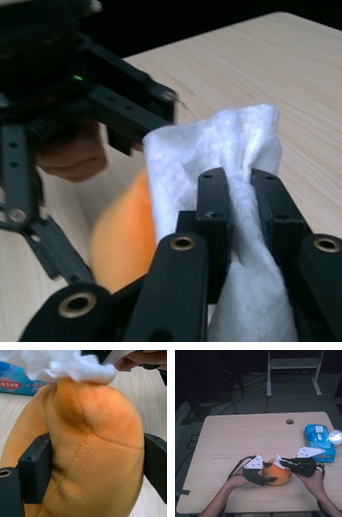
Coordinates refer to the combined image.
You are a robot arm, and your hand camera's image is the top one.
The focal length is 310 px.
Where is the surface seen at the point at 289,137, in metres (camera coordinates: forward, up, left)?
(0.322, 0.036, -0.128)

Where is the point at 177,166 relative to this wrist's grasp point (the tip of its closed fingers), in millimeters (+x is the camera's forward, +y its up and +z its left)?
(9, 8, 18)

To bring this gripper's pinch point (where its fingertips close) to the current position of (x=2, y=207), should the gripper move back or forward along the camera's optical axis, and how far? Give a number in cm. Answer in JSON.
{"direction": "forward", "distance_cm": 3.3}

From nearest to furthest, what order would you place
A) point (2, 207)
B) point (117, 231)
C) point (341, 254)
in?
point (341, 254), point (117, 231), point (2, 207)

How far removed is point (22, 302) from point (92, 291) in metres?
0.211

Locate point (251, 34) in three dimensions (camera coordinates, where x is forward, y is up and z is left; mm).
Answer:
(536, 242, -143)

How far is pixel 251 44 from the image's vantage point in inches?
19.94

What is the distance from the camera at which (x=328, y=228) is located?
9.26 inches

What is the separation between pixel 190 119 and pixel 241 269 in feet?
1.015

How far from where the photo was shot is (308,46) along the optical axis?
0.478m

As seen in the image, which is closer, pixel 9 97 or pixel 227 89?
pixel 9 97

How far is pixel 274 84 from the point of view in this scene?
0.405 metres

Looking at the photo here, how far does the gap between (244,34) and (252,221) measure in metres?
0.535

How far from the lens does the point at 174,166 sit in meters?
0.120

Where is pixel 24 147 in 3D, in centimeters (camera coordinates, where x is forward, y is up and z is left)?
(14.9, 1.1, 6.6)

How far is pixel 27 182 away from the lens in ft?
0.464

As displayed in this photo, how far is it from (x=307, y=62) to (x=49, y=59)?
0.407 metres

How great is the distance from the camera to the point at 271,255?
0.247ft

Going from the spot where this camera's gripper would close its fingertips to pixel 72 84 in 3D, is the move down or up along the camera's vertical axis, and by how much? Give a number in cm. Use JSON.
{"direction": "up", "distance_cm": 4.9}

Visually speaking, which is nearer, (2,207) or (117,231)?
(117,231)

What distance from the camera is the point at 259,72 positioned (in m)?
0.436

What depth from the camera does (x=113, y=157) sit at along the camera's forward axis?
34.0 centimetres

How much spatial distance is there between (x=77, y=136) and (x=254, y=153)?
0.388 feet

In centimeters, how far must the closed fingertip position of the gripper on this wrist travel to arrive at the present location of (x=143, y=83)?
8.7

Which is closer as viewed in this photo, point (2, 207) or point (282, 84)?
point (2, 207)

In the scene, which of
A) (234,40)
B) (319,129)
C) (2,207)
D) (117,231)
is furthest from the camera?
(234,40)
